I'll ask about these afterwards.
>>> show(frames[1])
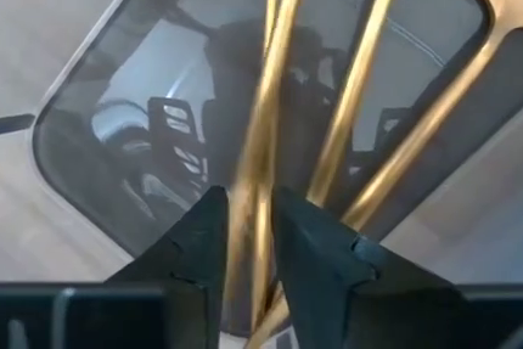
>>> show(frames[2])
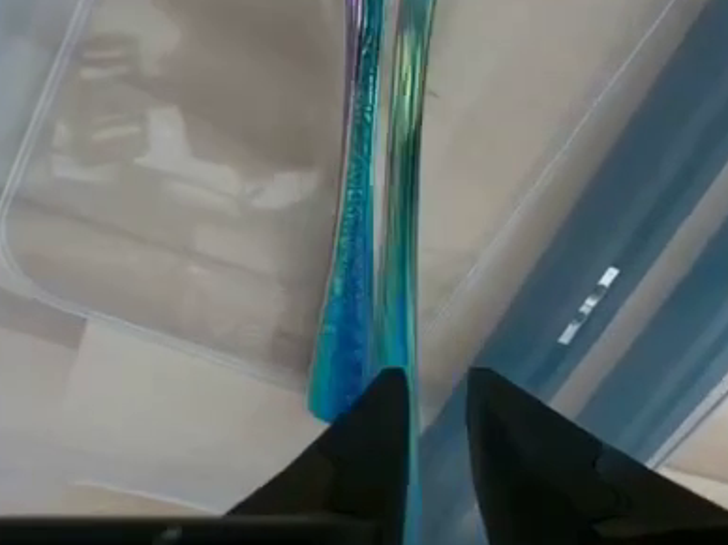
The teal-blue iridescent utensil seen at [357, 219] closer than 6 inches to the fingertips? yes
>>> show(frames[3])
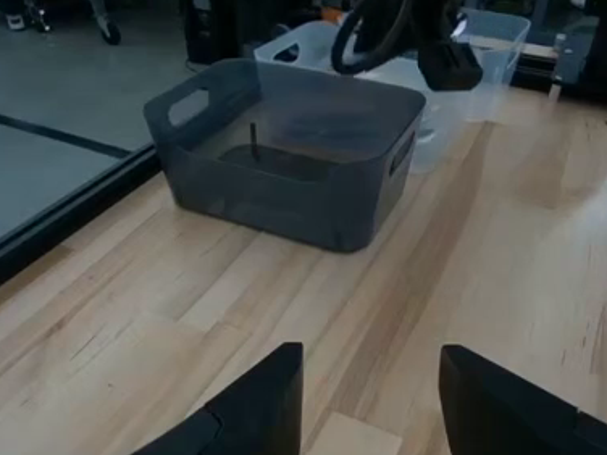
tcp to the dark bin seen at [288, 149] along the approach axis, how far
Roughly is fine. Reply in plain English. Only counting the approach direction, the dark bin seen at [288, 149] is forward of the fingertip plane by 17 inches.
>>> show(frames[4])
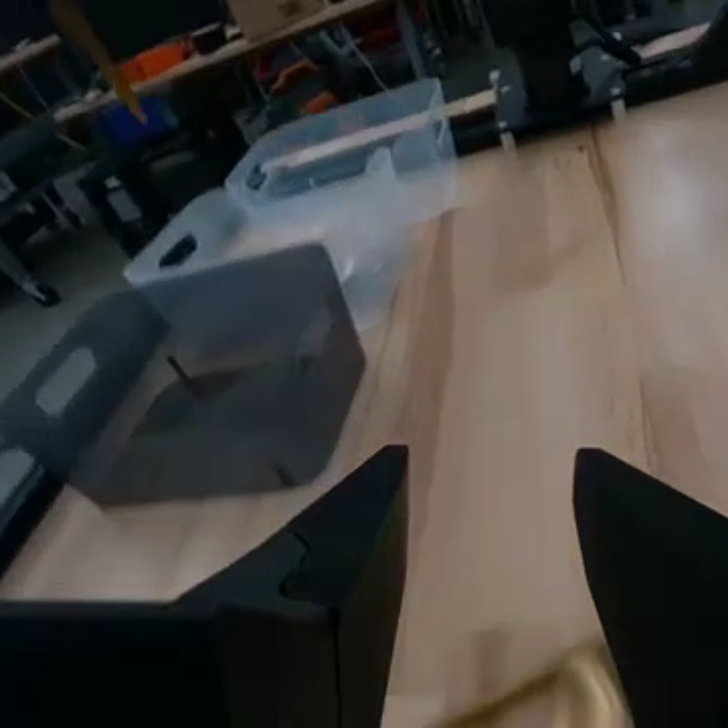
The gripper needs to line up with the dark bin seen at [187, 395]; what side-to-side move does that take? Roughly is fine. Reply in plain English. The lateral offset of the dark bin seen at [187, 395] from the gripper fingertips is 8 inches left.
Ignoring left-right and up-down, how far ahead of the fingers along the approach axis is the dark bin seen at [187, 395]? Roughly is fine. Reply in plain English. The approach-axis offset between the TCP and the dark bin seen at [187, 395] is 14 inches.
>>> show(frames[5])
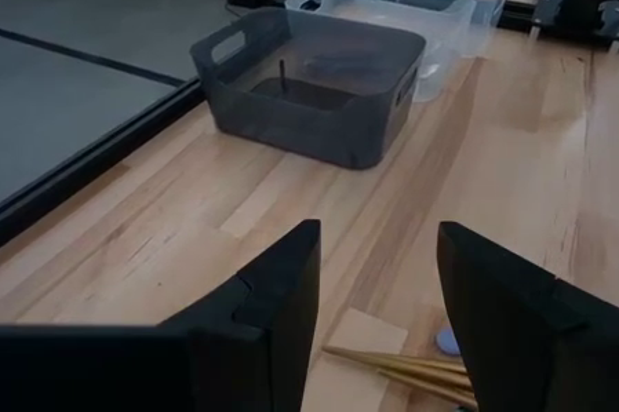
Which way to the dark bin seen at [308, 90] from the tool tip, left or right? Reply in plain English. From the hand's current position, the dark bin seen at [308, 90] is to the left.
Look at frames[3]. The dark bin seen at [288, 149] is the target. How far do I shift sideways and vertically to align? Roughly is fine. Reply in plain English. In the plane normal to the approach direction, the tool must move to align with the dark bin seen at [288, 149] by 2 inches left and 0 inches up.
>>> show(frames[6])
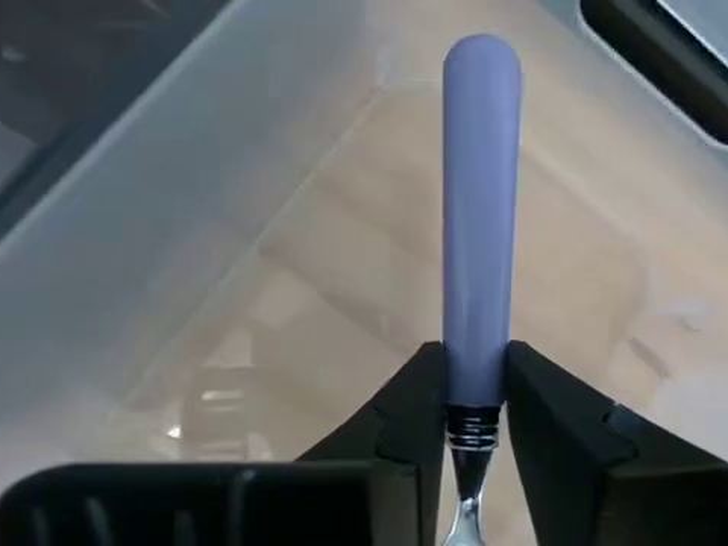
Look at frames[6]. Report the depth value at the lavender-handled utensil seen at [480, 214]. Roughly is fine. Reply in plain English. The range from the camera to the lavender-handled utensil seen at [480, 214] is 4 inches.
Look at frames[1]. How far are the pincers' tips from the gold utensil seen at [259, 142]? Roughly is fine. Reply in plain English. Measured from the fingertips, the gold utensil seen at [259, 142] is 1 inch away.
